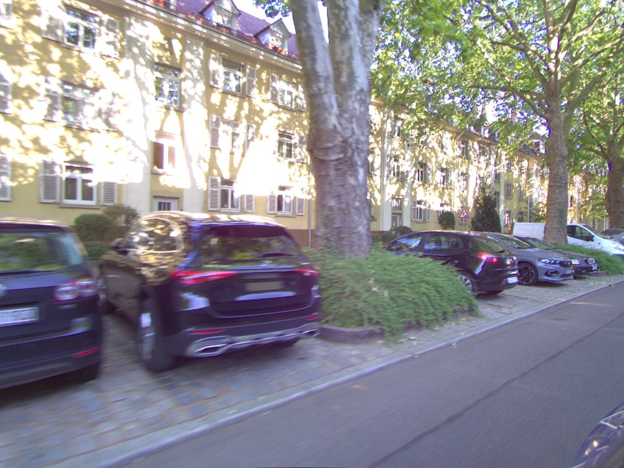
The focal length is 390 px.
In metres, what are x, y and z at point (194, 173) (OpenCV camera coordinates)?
(-5.45, -2.69, 17.78)

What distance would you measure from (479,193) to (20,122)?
3124 cm

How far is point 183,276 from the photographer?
3537mm

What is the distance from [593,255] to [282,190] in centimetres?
1423

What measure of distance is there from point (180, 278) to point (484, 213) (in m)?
32.9

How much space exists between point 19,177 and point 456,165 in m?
31.1

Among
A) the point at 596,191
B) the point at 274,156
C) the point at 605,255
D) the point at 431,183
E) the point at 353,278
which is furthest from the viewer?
the point at 596,191

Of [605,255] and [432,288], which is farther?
[605,255]

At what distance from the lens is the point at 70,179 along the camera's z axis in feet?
48.8

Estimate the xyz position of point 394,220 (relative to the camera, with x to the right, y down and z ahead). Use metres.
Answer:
(5.97, -0.94, 28.42)

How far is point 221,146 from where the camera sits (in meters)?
19.0

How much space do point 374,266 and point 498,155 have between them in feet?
126

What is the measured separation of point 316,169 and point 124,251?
11.4ft

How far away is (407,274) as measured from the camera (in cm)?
641

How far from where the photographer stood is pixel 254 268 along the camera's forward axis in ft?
12.3

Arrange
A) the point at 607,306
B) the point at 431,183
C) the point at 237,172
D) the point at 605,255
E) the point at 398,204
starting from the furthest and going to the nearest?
the point at 431,183 → the point at 398,204 → the point at 237,172 → the point at 605,255 → the point at 607,306

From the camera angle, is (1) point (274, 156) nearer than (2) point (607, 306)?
No

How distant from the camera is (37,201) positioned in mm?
13861

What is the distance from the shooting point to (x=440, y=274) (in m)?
6.95

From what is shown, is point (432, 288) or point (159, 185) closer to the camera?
point (432, 288)

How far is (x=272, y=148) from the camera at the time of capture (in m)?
20.8

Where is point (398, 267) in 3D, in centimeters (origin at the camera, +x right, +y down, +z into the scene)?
(143, 53, 649)

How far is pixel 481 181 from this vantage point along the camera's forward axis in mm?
33459
